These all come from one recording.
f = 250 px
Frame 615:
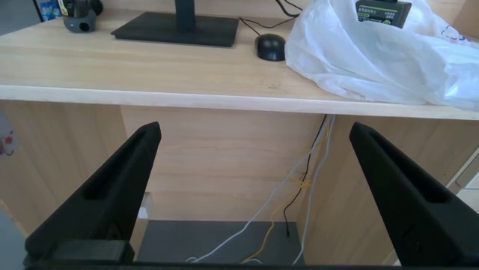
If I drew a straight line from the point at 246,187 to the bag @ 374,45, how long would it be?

85.8 cm

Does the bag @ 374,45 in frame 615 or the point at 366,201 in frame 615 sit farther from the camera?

the point at 366,201 in frame 615

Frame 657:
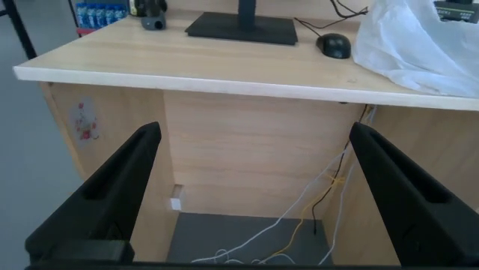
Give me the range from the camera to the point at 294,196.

113.2 cm

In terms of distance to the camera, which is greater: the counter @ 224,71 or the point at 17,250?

the point at 17,250

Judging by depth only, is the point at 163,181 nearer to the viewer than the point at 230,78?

no

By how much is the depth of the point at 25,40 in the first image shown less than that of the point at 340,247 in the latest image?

60.4 cm

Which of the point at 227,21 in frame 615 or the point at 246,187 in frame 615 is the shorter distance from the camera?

the point at 227,21 in frame 615

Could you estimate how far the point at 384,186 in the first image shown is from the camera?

10.1 cm

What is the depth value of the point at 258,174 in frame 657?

105.7 cm

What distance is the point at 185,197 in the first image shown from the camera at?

110.3 cm

